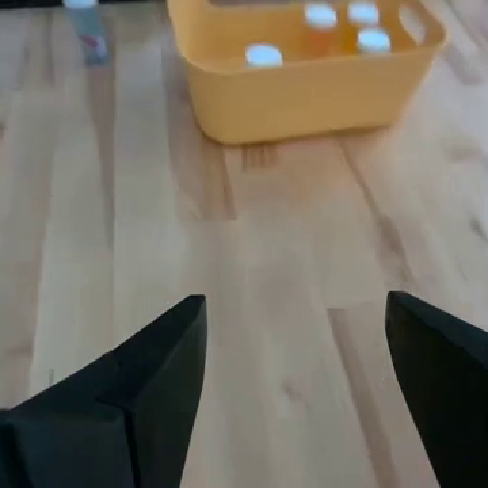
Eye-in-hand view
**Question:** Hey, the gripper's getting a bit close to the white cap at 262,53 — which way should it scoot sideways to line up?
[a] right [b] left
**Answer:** [b] left

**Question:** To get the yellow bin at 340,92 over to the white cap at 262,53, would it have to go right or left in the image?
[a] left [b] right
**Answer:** [a] left

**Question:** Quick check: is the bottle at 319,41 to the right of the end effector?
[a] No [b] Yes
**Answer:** [b] Yes

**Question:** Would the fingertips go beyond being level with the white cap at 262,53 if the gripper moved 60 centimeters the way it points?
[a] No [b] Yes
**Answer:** [b] Yes

